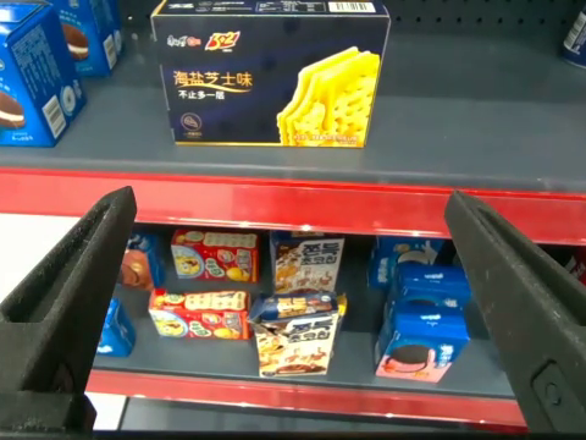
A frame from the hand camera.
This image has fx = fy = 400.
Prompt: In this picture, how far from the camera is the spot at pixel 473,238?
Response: About 115 mm.

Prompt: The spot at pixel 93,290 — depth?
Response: About 93 mm.

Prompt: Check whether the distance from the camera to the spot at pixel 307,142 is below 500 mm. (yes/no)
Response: Yes.

